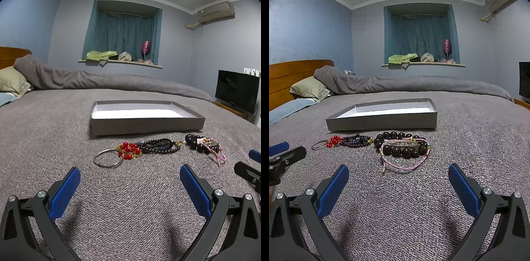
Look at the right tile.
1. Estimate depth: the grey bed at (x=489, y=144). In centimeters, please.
I'd estimate 18.5 centimeters.
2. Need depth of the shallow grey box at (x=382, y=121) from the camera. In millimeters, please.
The depth is 275 millimeters.
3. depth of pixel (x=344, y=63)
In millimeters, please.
The depth is 1961 millimeters.
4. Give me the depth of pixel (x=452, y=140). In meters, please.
Its depth is about 0.217 meters.
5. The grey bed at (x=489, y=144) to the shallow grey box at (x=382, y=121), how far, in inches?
About 8.9 inches.
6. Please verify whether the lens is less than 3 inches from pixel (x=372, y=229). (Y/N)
N
